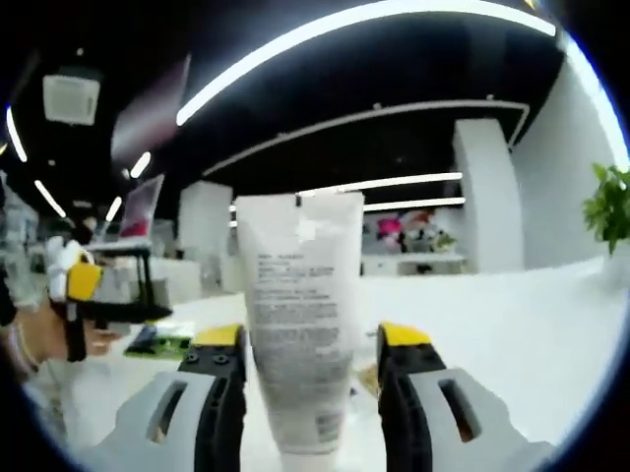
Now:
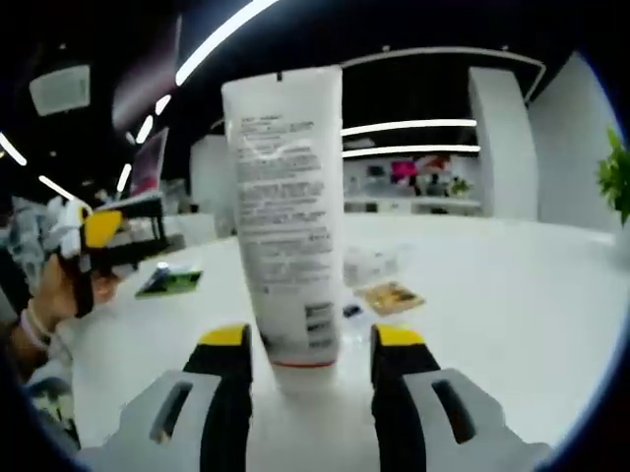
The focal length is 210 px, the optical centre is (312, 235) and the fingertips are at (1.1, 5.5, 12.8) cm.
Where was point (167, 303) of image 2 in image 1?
[156, 366]
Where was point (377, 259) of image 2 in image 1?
[369, 338]
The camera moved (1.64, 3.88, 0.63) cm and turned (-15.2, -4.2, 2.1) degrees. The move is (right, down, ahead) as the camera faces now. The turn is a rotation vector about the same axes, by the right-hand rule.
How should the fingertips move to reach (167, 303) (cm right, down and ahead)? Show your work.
Match in image 1: (156, 366)
Lens distortion: too large to triangulate
Depth by eye ≈ 23.9 cm
Right of the camera ≈ -21.0 cm
Down from the camera ≈ 9.8 cm
From the fingertips = (right, down, depth) − fingertips = (-21.0, 9.8, 23.9) − (1.1, 5.5, 12.8) = (-22.1, 4.3, 11.1) cm
Between the fingers? no
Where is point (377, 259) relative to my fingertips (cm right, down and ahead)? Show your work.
Match in image 1: (369, 338)
Lens distortion: too large to triangulate
Depth by eye ≈ 29.5 cm
Right of the camera ≈ 9.5 cm
Down from the camera ≈ 3.4 cm
From the fingertips = (right, down, depth) − fingertips = (9.5, 3.4, 29.5) − (1.1, 5.5, 12.8) = (8.4, -2.1, 16.7) cm
Between the fingers? no
